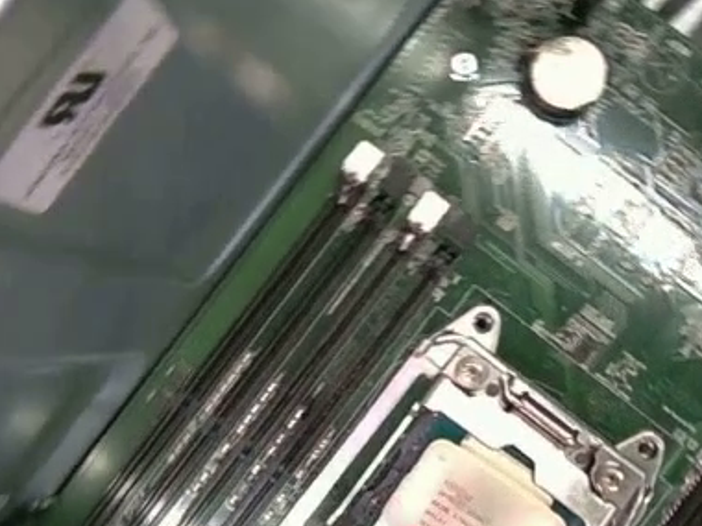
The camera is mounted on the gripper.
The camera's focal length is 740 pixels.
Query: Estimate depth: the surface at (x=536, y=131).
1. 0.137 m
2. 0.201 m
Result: 2. 0.201 m
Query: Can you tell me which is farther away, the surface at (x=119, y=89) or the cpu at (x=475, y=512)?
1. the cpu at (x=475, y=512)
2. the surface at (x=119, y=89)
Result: 1. the cpu at (x=475, y=512)
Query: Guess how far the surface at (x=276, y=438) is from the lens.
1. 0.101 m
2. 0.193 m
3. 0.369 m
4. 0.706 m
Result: 2. 0.193 m
